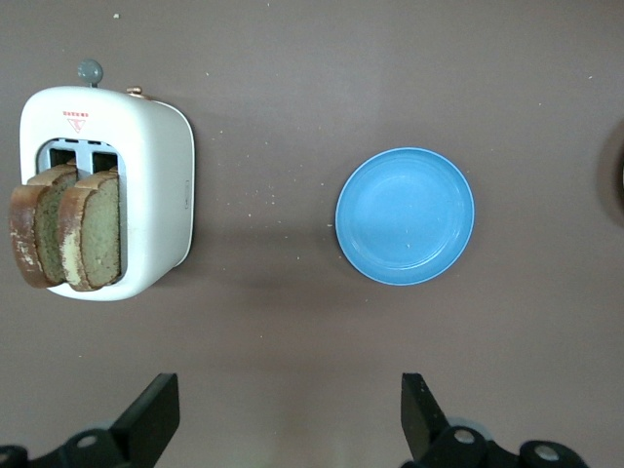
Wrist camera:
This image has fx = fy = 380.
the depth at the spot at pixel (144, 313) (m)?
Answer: Approximately 0.580m.
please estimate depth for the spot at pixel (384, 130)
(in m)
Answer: Approximately 0.528m.
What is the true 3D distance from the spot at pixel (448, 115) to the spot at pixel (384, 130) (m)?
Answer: Approximately 0.092m.
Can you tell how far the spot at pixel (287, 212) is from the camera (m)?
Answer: Approximately 0.550m.
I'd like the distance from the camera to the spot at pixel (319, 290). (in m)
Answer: Approximately 0.579m.
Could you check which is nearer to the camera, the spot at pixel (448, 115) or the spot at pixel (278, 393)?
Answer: The spot at pixel (448, 115).
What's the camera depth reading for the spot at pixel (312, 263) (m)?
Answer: Approximately 0.569m.
